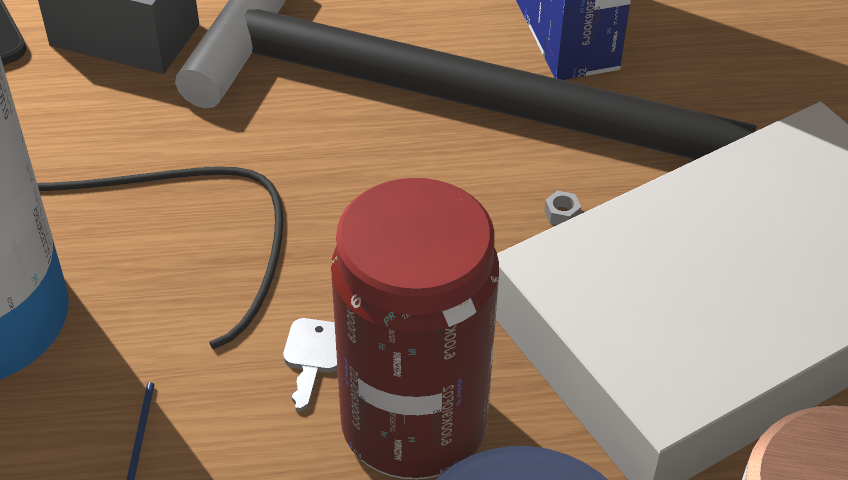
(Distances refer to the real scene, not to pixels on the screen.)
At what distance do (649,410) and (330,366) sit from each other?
15.0cm

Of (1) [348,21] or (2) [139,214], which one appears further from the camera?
(1) [348,21]

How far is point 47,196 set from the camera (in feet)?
2.33

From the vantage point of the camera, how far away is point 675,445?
0.57 metres

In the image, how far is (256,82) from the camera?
0.77 m

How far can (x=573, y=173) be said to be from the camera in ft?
2.38

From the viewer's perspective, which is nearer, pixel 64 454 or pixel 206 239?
pixel 64 454

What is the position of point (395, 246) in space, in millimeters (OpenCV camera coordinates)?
(-11, 2, 518)

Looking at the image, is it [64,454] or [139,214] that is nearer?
[64,454]

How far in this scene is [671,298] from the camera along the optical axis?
61.8cm

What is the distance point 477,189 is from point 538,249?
0.09 metres

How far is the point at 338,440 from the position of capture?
24.16 inches

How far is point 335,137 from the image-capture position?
2.433 feet

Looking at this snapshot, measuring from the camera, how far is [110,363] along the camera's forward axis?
64.1 centimetres

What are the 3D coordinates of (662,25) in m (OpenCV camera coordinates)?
(0.139, -0.125, 0.806)

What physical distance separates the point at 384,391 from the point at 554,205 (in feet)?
0.64

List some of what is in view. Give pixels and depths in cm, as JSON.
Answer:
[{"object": "jar", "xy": [414, 325], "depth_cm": 51.6}]

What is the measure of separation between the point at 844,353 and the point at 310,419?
23.8 cm
